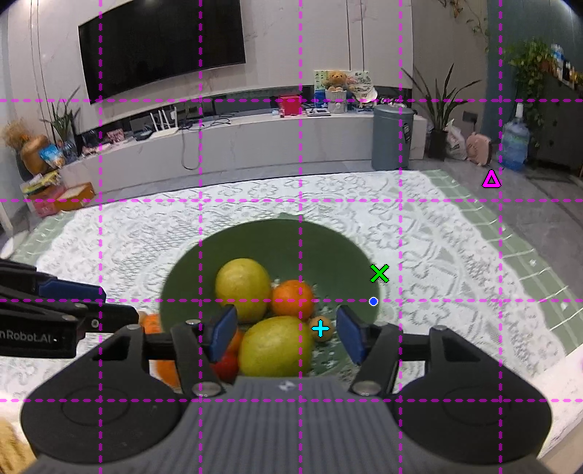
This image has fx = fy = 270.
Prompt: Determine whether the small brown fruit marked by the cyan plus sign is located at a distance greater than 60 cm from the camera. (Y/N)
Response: N.

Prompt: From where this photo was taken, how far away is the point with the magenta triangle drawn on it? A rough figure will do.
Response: Looks like 150 cm.

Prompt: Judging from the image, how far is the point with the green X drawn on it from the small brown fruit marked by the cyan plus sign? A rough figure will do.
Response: It's about 13 cm.

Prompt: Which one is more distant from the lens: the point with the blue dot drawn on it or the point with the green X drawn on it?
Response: The point with the green X drawn on it is the farther one.

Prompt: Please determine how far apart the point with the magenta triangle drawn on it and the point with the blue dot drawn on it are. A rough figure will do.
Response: Approximately 195 cm.

